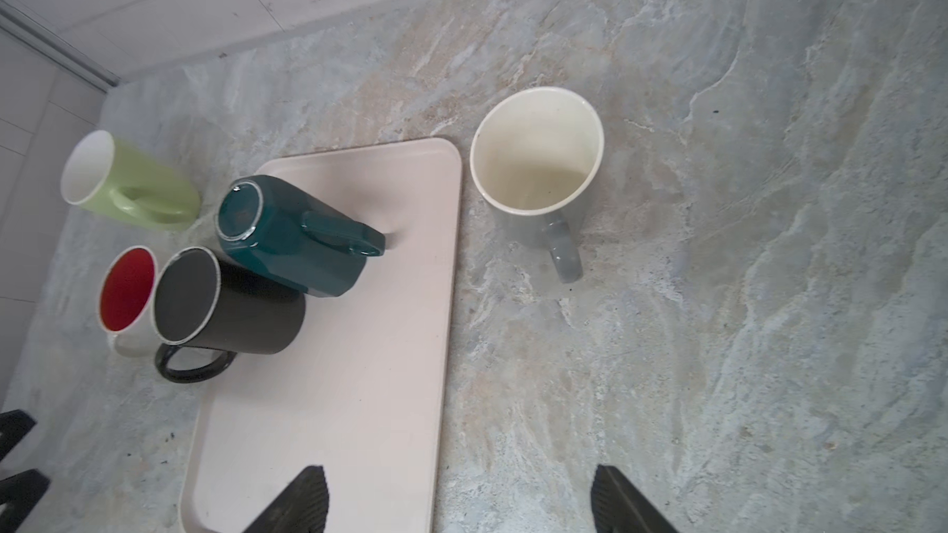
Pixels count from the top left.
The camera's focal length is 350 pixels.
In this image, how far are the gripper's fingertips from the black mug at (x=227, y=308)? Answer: approximately 28.2 centimeters
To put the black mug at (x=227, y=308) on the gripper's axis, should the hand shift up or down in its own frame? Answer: down
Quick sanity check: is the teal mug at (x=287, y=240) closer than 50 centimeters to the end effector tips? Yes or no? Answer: yes
